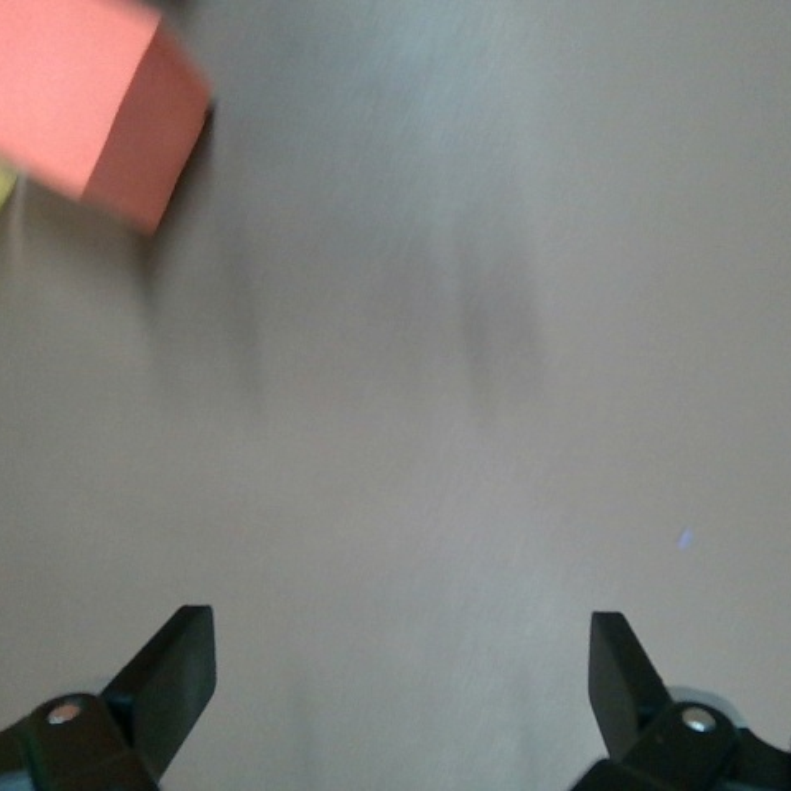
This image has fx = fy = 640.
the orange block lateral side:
left
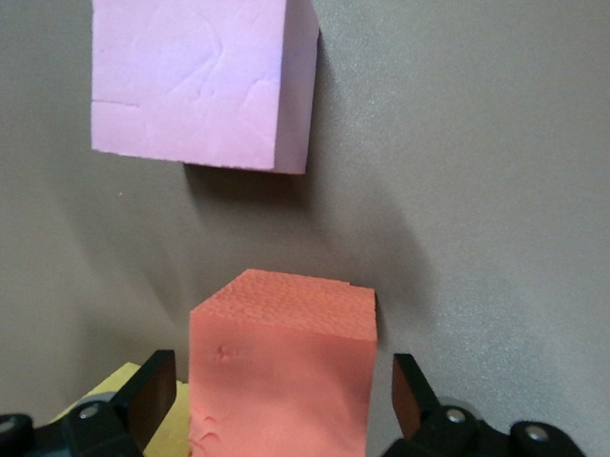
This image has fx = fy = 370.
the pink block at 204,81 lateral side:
left
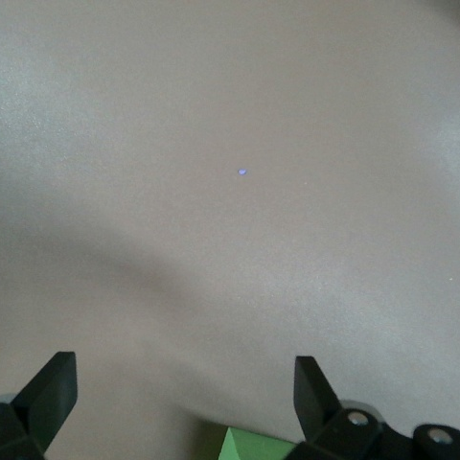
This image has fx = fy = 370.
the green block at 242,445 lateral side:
right
